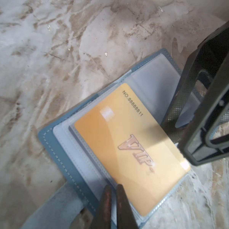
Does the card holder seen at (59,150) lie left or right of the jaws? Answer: left
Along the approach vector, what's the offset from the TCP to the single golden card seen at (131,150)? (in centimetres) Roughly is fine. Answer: approximately 2 cm
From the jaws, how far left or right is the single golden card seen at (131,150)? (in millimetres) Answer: 15 mm right
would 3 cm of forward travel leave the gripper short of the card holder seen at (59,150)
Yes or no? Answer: no
